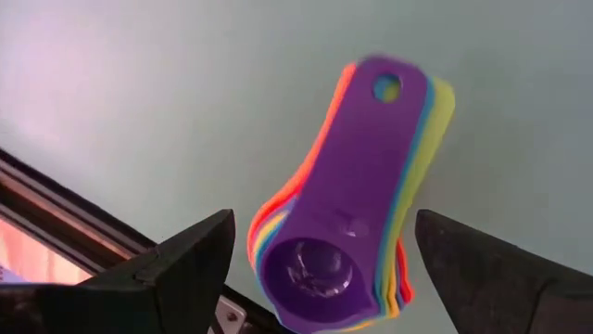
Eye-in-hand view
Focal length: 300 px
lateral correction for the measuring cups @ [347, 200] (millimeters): right by 11
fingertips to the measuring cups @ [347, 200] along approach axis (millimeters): 22
